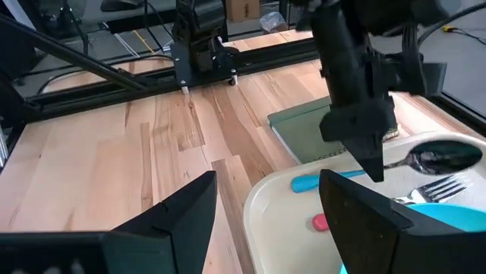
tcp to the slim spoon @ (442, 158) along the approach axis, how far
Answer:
19.3 cm.
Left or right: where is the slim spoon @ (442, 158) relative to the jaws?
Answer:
Right.
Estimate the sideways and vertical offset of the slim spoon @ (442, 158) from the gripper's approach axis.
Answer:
24.3 cm right; 8.5 cm down.
